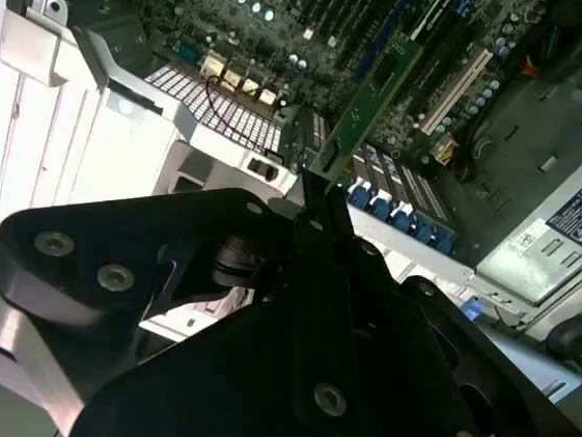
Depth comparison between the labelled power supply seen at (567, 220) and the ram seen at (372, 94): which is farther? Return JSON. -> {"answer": "labelled power supply"}
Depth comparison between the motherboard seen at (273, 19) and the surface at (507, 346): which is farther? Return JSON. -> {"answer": "surface at (507, 346)"}
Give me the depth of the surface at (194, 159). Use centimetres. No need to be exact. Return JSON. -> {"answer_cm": 44}
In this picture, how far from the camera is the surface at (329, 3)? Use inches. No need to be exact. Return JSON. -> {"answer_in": 14}
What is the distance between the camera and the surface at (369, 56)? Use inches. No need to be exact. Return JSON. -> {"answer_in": 14}
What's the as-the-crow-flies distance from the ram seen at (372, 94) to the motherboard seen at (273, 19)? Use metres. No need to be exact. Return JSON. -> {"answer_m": 0.24}
